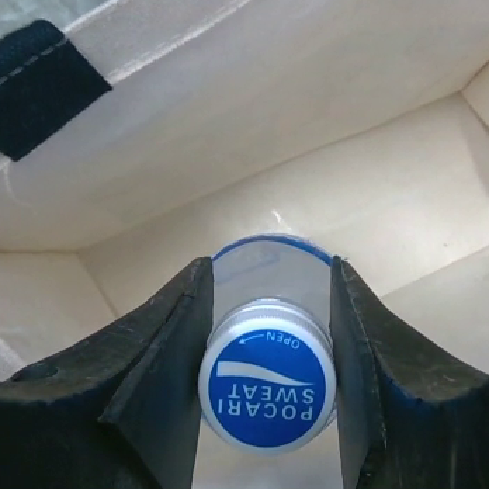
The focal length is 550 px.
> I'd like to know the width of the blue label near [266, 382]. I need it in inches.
Close to 0.9 in.
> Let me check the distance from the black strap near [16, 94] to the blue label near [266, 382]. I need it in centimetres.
Roughly 10.9 cm in a straight line.
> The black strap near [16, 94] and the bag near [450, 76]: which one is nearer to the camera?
The black strap is closer.
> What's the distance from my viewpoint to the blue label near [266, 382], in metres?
Roughly 0.110 m from the viewpoint.
